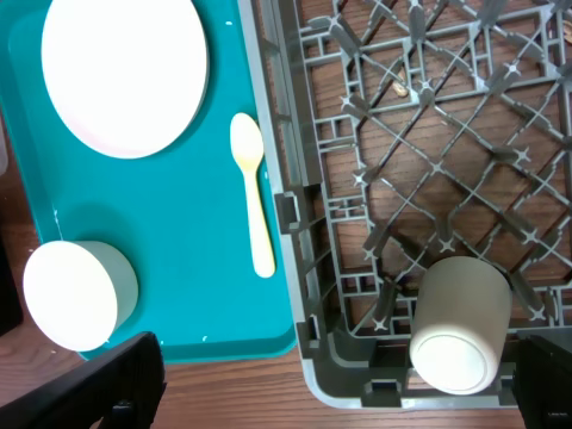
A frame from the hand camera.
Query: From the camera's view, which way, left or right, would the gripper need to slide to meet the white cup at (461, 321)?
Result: Right.
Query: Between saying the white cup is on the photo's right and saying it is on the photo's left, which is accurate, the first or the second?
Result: The first.
